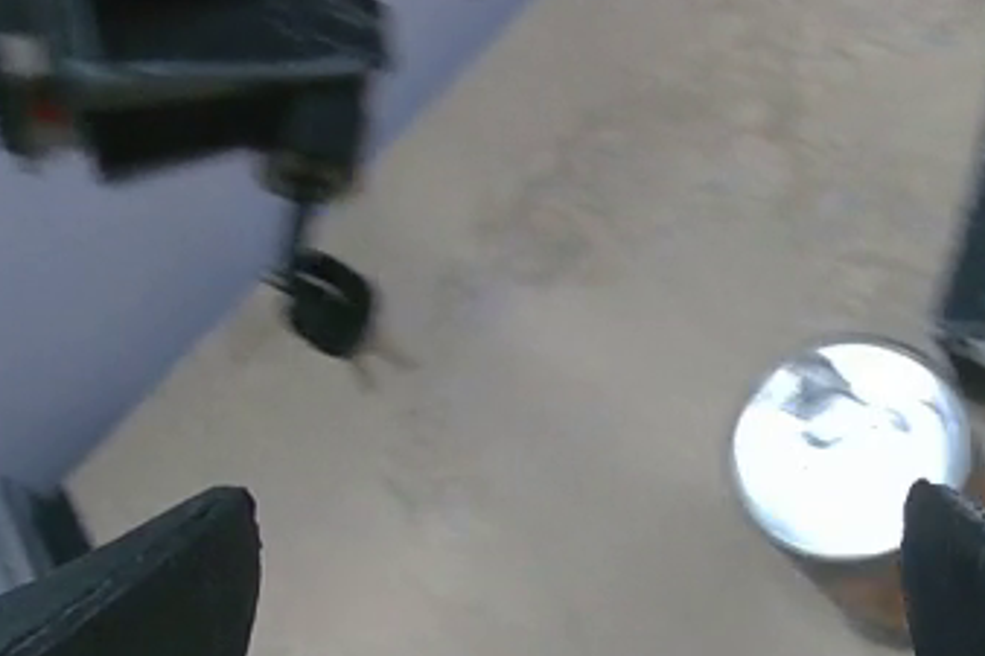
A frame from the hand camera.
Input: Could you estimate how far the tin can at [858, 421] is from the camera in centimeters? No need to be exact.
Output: 35cm.
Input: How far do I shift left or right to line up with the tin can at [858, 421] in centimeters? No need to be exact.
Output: 9cm to the right.
